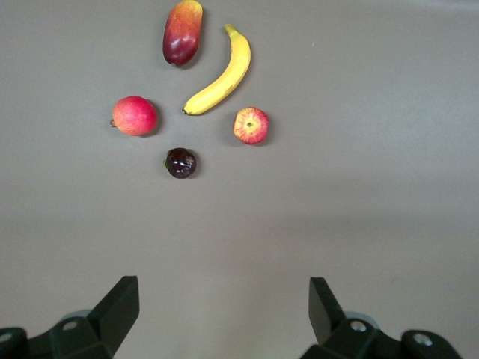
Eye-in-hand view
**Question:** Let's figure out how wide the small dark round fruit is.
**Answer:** 62mm

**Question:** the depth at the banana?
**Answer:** 552mm

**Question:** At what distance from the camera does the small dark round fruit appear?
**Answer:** 554mm

